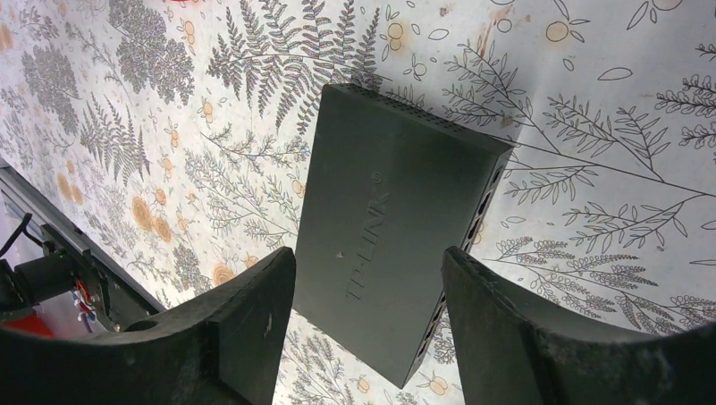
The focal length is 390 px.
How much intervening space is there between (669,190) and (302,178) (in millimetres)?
203

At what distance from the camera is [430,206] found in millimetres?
188

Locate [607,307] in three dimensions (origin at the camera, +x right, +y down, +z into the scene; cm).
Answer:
(11.8, 5.0, 17.7)

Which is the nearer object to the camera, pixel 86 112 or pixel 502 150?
pixel 502 150

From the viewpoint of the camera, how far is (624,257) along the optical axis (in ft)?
0.547

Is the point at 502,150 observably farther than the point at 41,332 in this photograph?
No

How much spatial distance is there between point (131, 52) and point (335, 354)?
12.63 inches

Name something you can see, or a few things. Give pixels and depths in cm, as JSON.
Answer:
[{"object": "TP-Link switch", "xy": [381, 220], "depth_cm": 20.8}]

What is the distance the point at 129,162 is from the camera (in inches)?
16.47

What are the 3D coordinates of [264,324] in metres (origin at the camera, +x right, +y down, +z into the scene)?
(-0.026, 0.033, 0.107)

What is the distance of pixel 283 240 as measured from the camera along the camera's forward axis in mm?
302

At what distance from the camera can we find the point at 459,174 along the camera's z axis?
17.5 cm

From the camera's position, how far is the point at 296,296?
0.889 ft

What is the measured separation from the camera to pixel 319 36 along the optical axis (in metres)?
0.230

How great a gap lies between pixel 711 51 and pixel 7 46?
727 millimetres

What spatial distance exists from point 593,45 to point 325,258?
6.94 inches

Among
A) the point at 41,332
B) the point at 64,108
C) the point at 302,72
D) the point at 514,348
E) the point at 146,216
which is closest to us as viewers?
the point at 514,348

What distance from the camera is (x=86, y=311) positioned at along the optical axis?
64.4 centimetres
